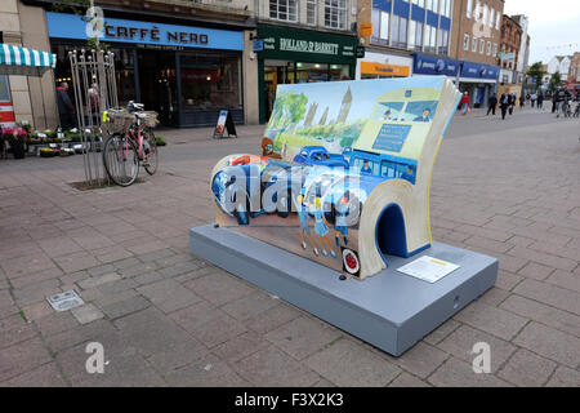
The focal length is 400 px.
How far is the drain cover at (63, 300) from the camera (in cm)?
306.1
